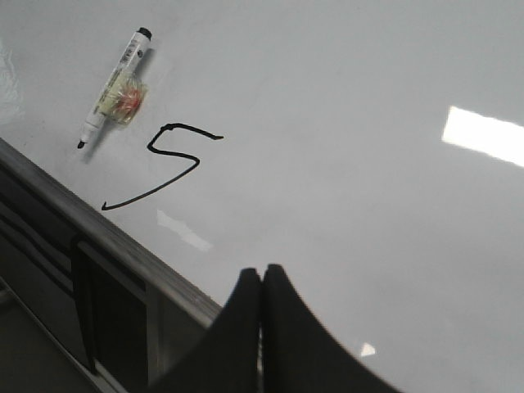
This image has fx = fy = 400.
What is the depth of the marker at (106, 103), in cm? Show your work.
Physical size: about 13.0 cm
Opposite edges: (82, 146), (148, 30)
Size in the image = sqrt((148 - 82)^2 + (146 - 30)^2) = 133 px
Depth = focal length * physical size / size in the image = 400 * 13.0 / 133 = 39.1 cm
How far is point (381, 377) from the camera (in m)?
0.247
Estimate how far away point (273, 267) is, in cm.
11.1
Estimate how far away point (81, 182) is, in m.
0.388
